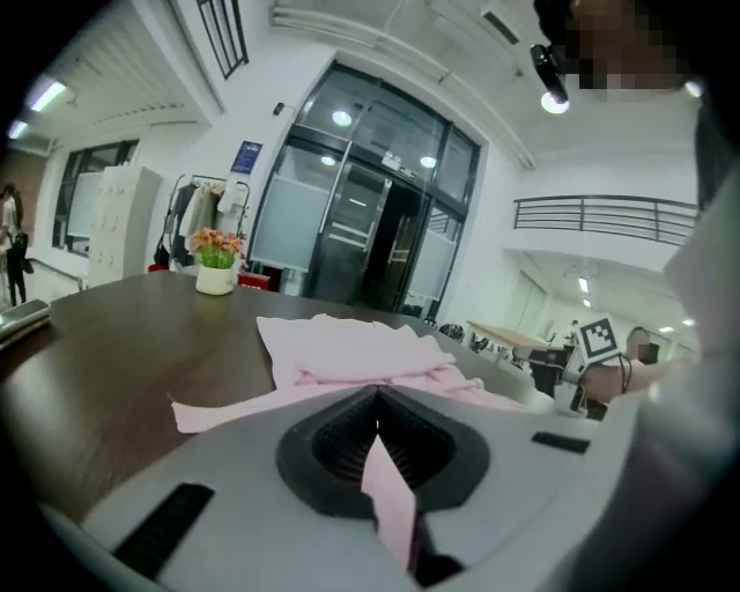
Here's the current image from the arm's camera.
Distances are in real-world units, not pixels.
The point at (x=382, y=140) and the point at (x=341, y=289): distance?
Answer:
Just about 266 cm.
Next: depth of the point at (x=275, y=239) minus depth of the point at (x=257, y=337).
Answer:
Just about 197 cm.
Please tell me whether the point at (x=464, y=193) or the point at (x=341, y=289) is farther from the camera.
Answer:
The more distant is the point at (x=464, y=193).
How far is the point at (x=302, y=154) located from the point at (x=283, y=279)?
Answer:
Close to 192 cm.
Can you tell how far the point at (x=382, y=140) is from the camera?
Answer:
The depth is 238 cm.
